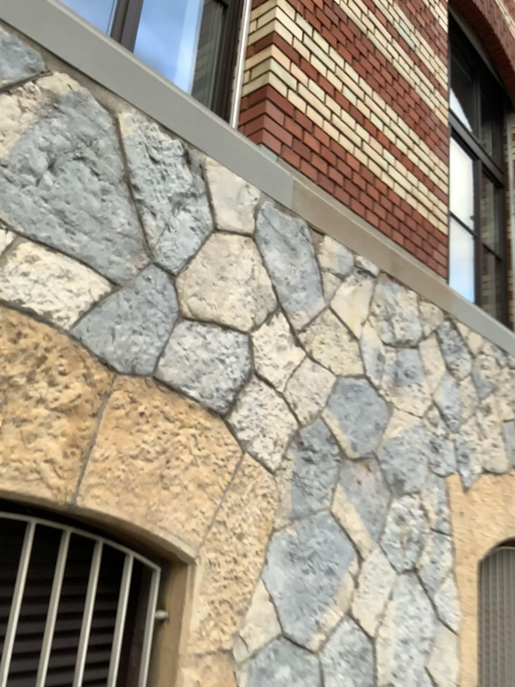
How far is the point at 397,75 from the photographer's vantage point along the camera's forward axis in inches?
135

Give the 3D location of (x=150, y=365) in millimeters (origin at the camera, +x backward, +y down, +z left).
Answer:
(-1728, 86, 318)

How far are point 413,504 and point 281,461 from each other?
95 centimetres

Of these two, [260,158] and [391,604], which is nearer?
[260,158]

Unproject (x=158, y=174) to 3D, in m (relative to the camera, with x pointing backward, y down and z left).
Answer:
(-1.82, -0.51, 0.31)

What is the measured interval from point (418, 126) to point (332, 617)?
2843 millimetres

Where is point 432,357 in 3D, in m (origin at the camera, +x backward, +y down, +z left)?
(-3.05, 0.11, -0.93)

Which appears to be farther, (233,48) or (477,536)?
(477,536)

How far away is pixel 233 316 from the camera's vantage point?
79.2 inches

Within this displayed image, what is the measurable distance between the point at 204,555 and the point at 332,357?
100 cm

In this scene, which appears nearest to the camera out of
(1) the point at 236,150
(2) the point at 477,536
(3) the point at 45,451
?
(3) the point at 45,451

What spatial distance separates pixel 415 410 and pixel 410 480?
34 cm

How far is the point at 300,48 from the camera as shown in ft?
9.00

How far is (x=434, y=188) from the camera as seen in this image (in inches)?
145

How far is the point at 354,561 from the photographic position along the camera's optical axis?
2332 millimetres

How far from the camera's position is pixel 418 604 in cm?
263

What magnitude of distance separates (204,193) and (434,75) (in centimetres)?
268

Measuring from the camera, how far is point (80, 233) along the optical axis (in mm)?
1600

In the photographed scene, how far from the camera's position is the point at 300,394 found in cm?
221

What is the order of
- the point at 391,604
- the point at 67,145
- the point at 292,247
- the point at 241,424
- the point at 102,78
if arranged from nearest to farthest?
the point at 67,145, the point at 102,78, the point at 241,424, the point at 292,247, the point at 391,604

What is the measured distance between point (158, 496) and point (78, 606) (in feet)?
1.40

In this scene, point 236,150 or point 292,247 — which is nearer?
point 236,150

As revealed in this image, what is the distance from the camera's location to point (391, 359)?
277 centimetres
